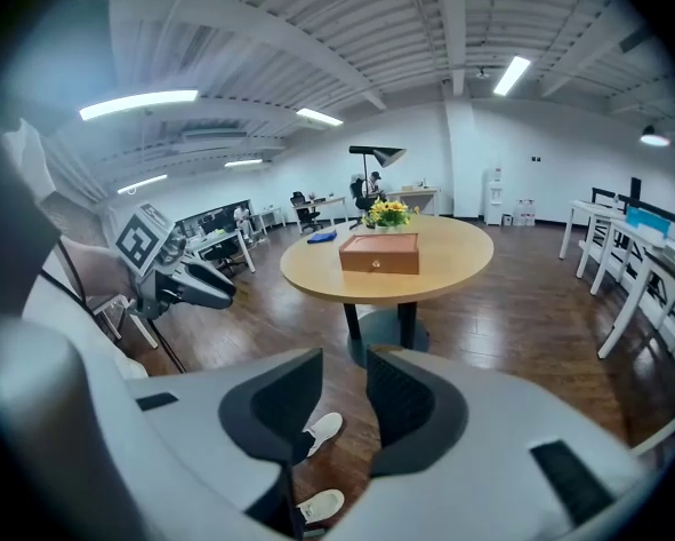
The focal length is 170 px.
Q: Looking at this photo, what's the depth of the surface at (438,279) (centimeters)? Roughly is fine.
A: Estimated at 39 centimeters.
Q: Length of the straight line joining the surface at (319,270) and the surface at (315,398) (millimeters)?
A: About 477 millimeters apart.
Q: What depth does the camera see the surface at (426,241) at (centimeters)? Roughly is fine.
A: Estimated at 61 centimeters.
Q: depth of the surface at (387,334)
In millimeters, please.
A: 998 millimeters, roughly.
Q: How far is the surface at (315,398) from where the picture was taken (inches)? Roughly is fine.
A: The camera is 4 inches from the surface at (315,398).
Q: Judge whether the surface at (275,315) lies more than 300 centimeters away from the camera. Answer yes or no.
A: No
